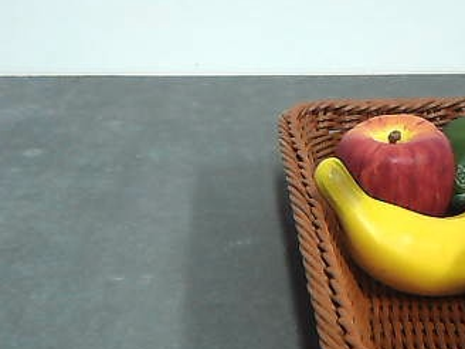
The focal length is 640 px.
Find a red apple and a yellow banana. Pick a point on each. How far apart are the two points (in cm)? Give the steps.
Red apple: at (400, 159), depth ≈ 33.8 cm
Yellow banana: at (418, 253), depth ≈ 30.7 cm
Gap in the image plane ≈ 5.0 cm
Depth gap = 33.8 - 30.7 = 3.1 cm
Total distance = √(gap in the image plane² + depth gap²) = √(5.0² + 3.1²) = 5.9 cm
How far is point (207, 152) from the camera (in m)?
0.518
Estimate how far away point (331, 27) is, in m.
0.674
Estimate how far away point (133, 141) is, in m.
0.538
